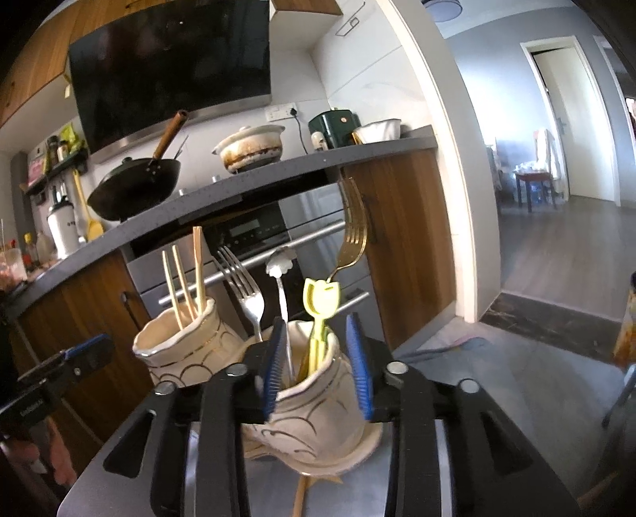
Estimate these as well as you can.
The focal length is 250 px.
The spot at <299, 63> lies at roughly 1049 mm from the camera.
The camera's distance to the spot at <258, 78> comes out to 868 mm.
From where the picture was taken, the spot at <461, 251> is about 866 mm away.
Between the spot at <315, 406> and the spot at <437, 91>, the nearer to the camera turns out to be the spot at <315, 406>.
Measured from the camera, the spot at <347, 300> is 700 mm away.
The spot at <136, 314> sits 443 mm from the camera.
